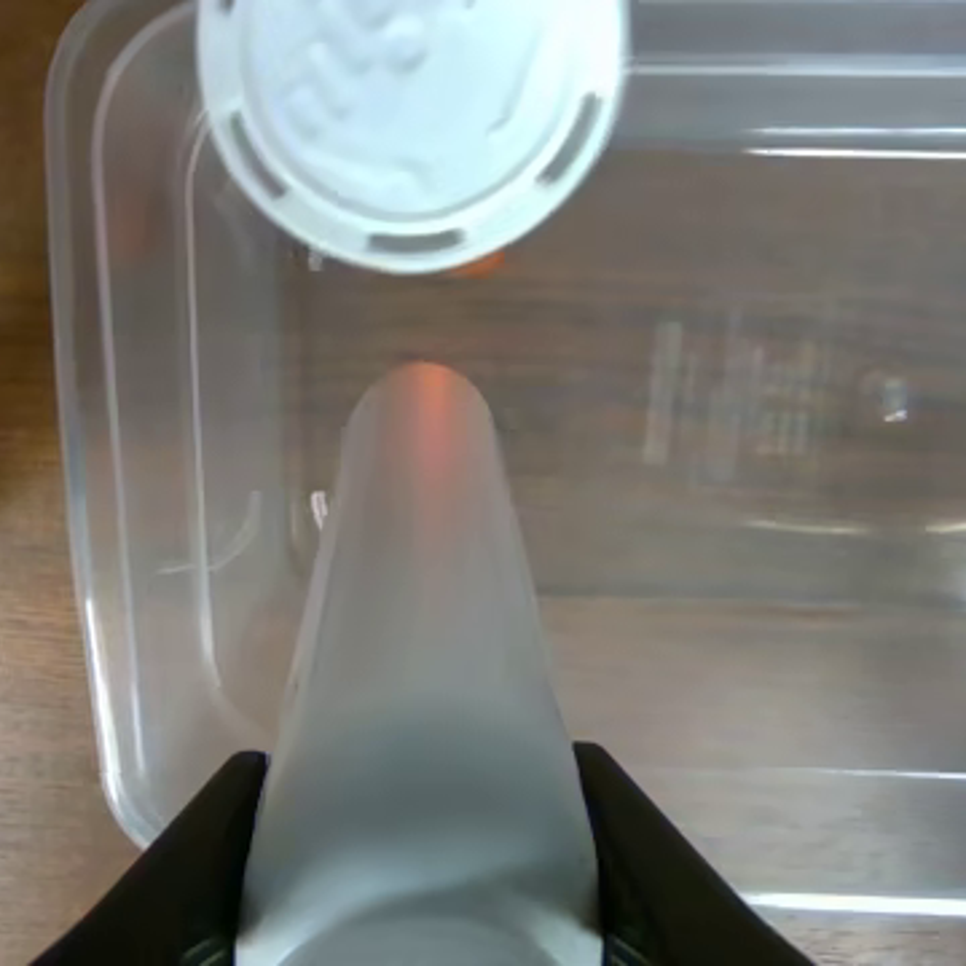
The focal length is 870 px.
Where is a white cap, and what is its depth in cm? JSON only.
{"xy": [409, 116], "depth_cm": 6.8}
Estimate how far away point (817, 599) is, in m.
0.227
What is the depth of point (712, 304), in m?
0.209
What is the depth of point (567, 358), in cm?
21.3
